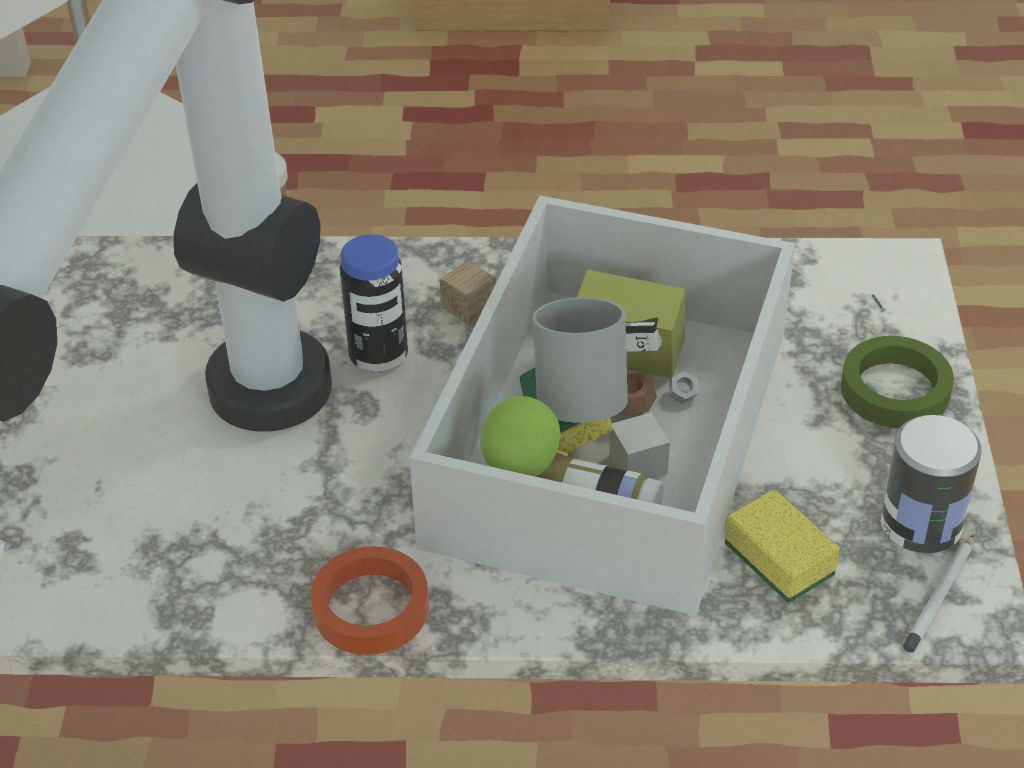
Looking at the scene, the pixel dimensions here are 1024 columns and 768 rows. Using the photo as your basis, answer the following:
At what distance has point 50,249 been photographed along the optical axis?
1.28 m

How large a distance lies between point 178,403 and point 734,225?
1544 mm

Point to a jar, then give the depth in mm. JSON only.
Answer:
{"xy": [373, 302], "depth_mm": 1715}

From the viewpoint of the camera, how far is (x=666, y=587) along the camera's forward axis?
154.7cm

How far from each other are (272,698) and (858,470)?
1.02 m

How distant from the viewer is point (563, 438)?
65.12 inches

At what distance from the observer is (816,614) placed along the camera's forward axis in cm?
155.9

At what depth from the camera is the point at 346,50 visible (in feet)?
11.48

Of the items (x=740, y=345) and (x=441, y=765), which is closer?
(x=740, y=345)

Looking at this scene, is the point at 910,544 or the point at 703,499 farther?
the point at 910,544

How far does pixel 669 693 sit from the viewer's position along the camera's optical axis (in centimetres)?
239.0

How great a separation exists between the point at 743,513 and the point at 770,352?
197mm

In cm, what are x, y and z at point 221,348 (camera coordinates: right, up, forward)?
(-28.7, 3.5, 176.4)

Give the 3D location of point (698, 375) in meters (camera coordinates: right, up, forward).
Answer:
(0.185, 0.008, 1.773)

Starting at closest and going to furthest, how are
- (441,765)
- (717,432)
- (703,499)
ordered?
(703,499), (717,432), (441,765)

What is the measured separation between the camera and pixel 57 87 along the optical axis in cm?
131.7

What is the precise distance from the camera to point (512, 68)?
3447 mm

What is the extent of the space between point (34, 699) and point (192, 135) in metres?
1.14
